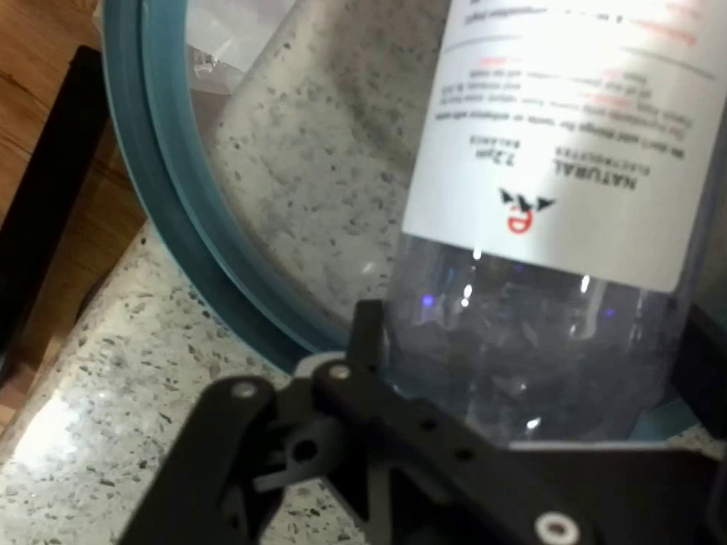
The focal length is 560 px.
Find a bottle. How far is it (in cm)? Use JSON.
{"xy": [564, 151], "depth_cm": 12.0}
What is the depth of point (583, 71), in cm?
11.8
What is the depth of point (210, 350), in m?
0.20
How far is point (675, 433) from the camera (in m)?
0.19
